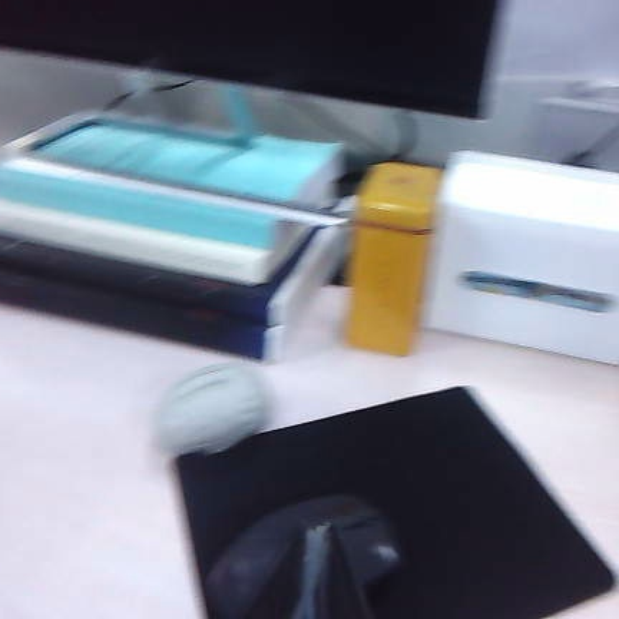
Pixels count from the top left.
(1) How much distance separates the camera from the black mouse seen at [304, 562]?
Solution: 3.4 inches.
